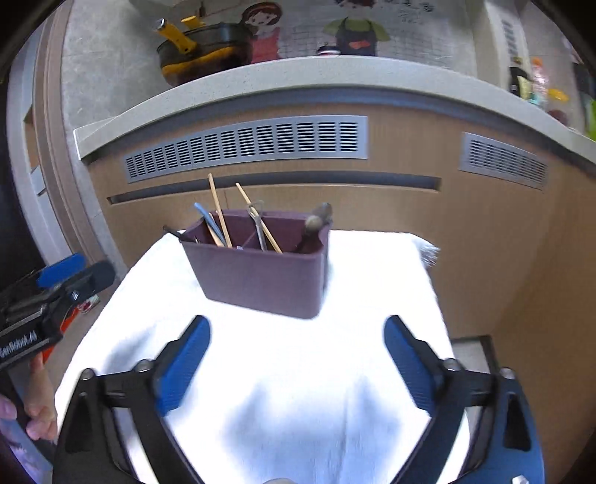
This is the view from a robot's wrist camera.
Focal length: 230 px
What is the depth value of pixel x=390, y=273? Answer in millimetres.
344 millimetres or so.
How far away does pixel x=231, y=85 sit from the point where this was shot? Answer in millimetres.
Maybe 309 millimetres.
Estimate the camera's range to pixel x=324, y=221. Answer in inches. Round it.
Somewhere near 11 inches.
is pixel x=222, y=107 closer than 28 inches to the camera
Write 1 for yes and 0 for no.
1
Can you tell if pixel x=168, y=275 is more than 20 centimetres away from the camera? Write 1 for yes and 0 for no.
1
